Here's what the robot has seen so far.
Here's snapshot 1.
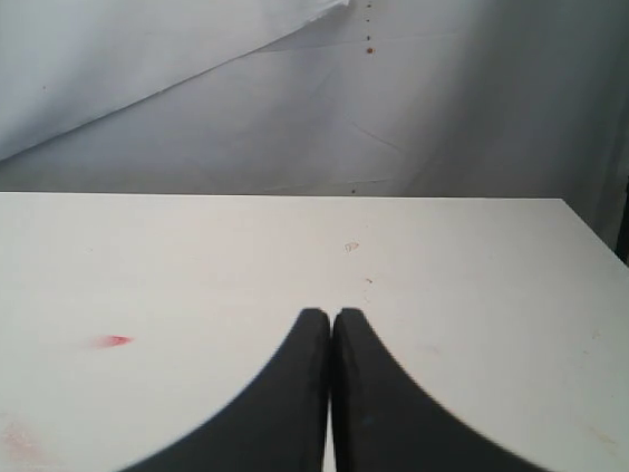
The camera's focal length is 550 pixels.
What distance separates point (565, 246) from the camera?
60.4 cm
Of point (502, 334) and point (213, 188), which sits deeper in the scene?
point (213, 188)
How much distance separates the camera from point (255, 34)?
89.2 cm
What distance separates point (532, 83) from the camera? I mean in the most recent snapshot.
93.8 cm
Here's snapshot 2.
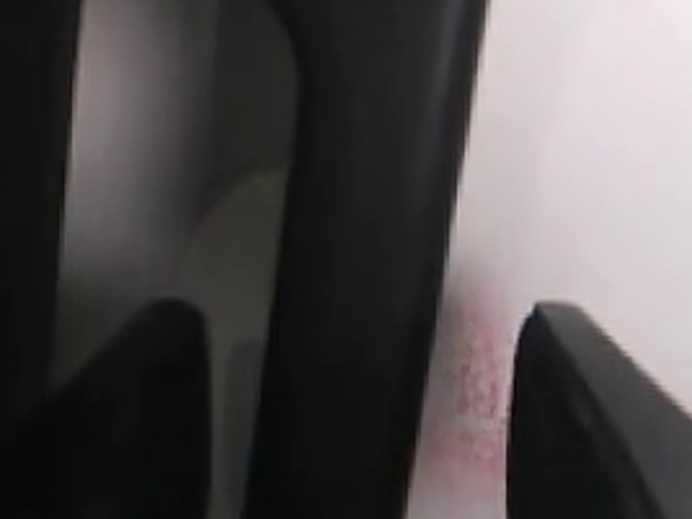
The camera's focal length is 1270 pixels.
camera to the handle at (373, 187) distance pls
9.9 cm
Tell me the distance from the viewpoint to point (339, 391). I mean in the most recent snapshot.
10.4 cm
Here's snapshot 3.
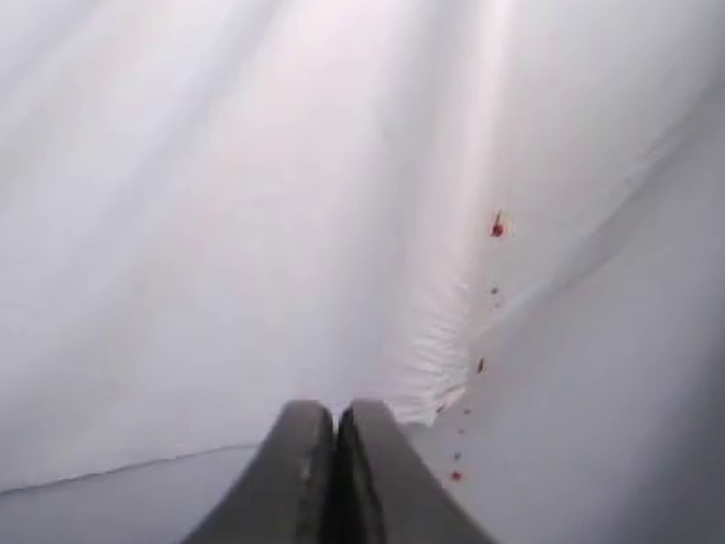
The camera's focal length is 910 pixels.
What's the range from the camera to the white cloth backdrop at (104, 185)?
86.3 cm
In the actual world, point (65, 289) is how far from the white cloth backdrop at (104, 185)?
11.2 cm
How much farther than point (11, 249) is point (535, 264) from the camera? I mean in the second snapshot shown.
2.2 cm
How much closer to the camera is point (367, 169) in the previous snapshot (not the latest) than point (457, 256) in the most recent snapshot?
76.9 cm
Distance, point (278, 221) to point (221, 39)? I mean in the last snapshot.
17.6 cm
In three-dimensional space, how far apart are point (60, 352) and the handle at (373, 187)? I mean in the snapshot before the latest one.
6.2 cm
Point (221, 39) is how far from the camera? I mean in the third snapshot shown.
83.2 cm
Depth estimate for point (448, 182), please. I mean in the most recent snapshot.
84.9 cm
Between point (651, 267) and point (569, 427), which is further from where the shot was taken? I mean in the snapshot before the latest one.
point (651, 267)
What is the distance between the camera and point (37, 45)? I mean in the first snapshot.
88.9 cm
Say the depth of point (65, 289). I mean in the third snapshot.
88.8 cm
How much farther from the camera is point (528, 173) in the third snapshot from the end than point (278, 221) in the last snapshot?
14.6 cm
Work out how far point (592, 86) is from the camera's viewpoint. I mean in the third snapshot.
84.6 cm
